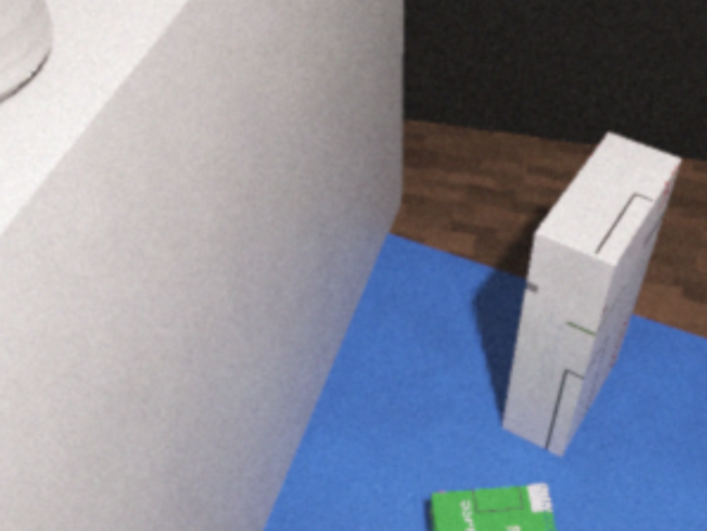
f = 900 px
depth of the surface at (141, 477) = 317mm.
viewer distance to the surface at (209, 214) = 332mm.
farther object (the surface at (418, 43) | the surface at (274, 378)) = The surface at (418, 43).
